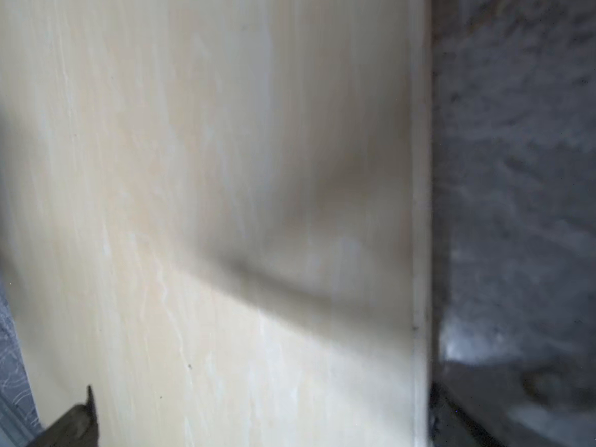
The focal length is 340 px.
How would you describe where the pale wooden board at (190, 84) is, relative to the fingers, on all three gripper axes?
Left: 2.5 centimeters, up: 7.8 centimeters, forward: 5.6 centimeters

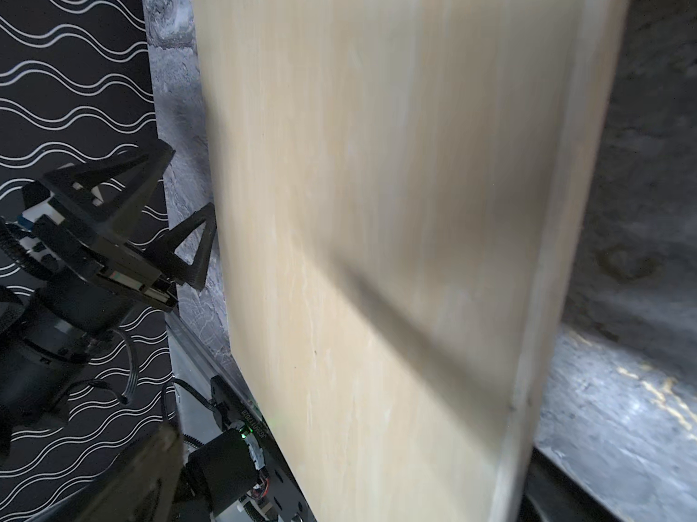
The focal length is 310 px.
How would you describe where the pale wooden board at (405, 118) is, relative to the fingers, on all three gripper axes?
Right: 1.8 centimeters, up: 8.3 centimeters, forward: 2.9 centimeters

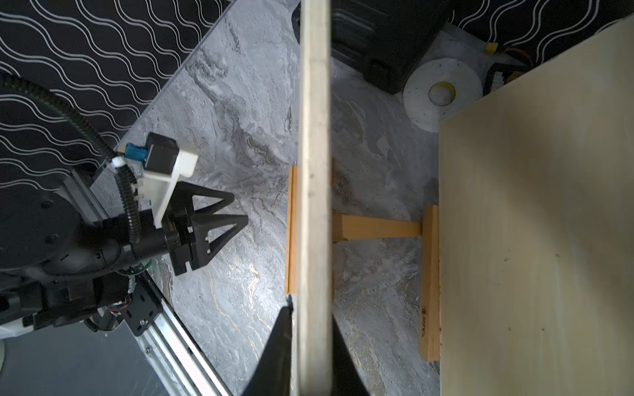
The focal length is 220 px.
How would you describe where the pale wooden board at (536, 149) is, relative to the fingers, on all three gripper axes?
Right: 21.3 centimeters, up: 3.0 centimeters, forward: 14.2 centimeters

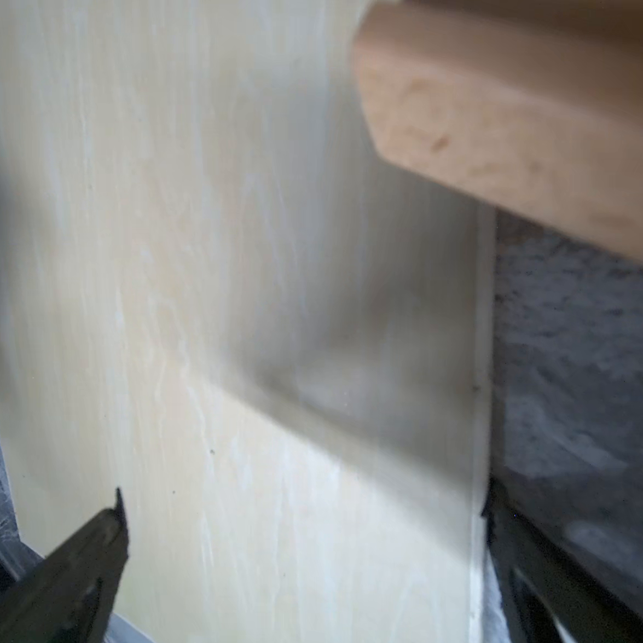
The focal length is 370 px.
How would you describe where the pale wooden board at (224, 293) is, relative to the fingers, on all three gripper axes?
Left: 2.9 centimeters, up: 4.1 centimeters, forward: 5.1 centimeters

